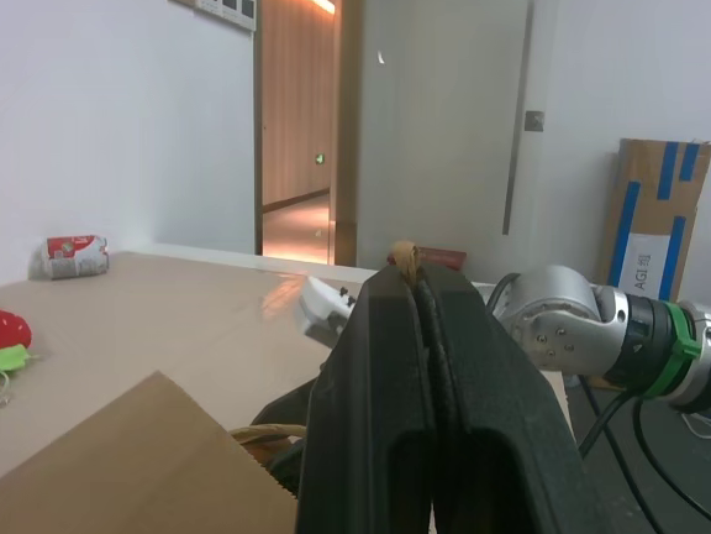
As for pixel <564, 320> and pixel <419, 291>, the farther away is pixel <564, 320>.
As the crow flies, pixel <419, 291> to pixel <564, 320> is 219 millimeters.
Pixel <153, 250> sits 928 millimeters from the camera.
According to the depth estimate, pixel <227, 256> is 917 millimeters from the camera.
